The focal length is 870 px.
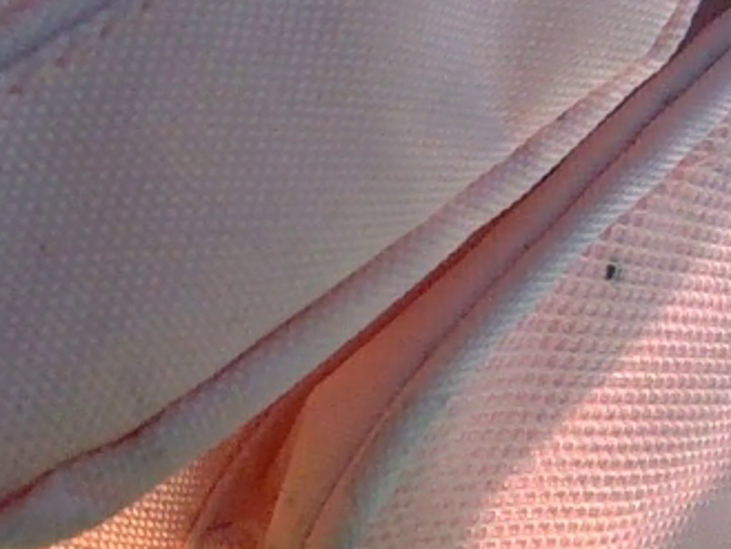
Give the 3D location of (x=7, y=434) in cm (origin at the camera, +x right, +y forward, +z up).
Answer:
(-3.0, 7.0, -1.3)

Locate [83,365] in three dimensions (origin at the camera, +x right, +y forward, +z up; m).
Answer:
(-0.024, 0.072, -0.008)

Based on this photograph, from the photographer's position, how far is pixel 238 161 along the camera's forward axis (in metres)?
0.076

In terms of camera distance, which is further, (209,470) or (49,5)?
(209,470)

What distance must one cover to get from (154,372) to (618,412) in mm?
59

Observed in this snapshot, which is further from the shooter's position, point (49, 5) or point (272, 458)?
point (272, 458)

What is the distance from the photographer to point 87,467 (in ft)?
0.244

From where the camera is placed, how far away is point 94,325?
0.072 metres

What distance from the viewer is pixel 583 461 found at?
10.5cm

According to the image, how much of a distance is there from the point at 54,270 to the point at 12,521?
22mm

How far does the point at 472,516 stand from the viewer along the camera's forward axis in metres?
0.097

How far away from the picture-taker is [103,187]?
0.228 ft

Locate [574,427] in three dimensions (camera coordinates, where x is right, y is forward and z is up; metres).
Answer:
(0.024, 0.104, -0.018)

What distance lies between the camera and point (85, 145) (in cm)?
6.8

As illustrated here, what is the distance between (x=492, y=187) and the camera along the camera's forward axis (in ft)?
0.312

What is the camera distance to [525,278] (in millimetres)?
94

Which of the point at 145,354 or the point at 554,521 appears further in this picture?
the point at 554,521

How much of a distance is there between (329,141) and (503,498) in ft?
0.151

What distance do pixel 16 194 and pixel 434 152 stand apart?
0.138ft

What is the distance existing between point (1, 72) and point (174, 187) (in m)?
0.017
